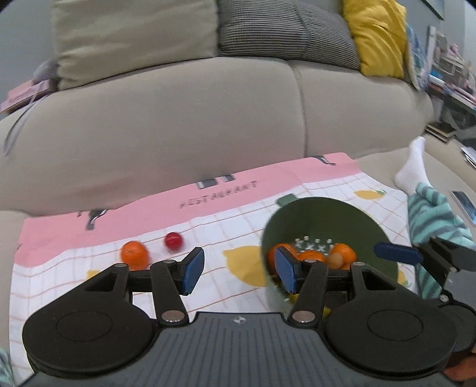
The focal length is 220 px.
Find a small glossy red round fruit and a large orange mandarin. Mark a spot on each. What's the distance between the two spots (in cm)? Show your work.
Small glossy red round fruit: pixel (174, 241), depth ≈ 33.6 cm
Large orange mandarin: pixel (134, 254), depth ≈ 29.1 cm
Difference in the image plane ≈ 5.2 cm
Depth difference = 33.6 - 29.1 = 4.5 cm
Straight-line distance = √(difference in the image plane² + depth difference²) = √(5.2² + 4.5²) = 6.9 cm
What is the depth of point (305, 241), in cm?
35.3
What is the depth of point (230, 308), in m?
0.269
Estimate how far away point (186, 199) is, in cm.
44.4
